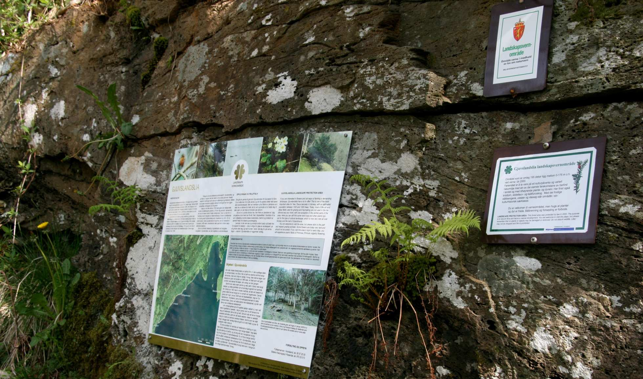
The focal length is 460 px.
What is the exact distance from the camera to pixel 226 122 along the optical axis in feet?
11.4

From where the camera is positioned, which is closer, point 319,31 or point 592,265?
point 592,265

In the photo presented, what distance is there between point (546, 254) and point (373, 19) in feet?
5.78

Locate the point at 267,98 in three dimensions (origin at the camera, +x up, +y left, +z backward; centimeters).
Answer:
(64, 39, -329)

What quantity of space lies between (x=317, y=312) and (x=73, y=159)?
3200 millimetres

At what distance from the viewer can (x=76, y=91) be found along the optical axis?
4531mm

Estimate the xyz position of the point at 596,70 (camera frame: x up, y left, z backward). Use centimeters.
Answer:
(57, -132, -223)

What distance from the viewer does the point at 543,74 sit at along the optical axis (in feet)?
7.70

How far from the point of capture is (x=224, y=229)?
3098mm

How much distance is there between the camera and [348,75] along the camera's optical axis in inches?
116

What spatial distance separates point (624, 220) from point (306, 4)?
2.43 meters

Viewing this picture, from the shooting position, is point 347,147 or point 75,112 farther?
point 75,112

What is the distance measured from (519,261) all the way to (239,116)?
7.00 ft

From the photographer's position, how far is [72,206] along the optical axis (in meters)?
4.53

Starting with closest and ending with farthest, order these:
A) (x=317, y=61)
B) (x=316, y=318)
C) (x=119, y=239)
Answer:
(x=316, y=318)
(x=317, y=61)
(x=119, y=239)

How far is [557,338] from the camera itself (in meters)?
2.01

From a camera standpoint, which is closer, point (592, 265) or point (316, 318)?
point (592, 265)

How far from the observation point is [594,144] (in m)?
2.15

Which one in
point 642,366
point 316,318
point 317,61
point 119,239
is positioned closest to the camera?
point 642,366

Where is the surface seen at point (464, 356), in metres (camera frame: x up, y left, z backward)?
(-0.78, -0.67, -2.17)

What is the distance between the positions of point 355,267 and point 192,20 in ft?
9.33

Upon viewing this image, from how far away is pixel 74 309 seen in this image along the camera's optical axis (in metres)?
3.78

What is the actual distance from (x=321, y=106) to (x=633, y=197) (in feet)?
5.80
